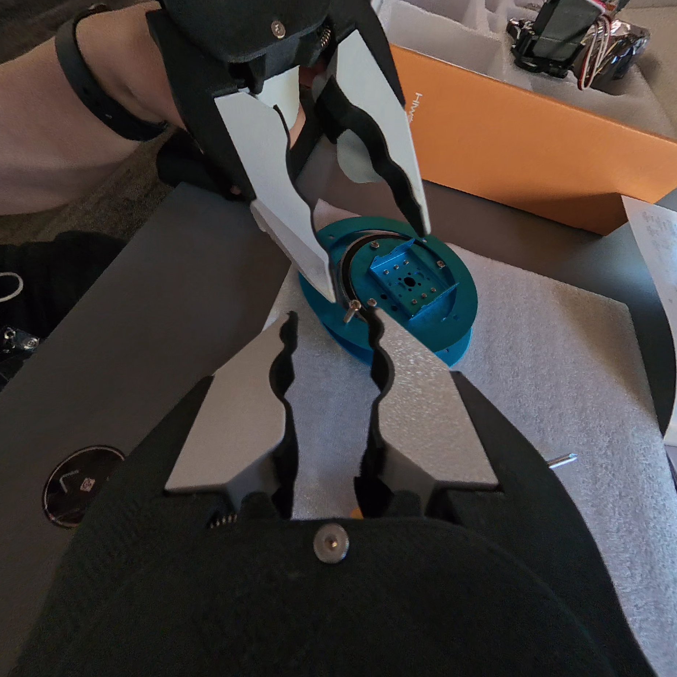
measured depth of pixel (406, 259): 0.207 m
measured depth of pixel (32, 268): 0.302 m
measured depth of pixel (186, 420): 0.078 m
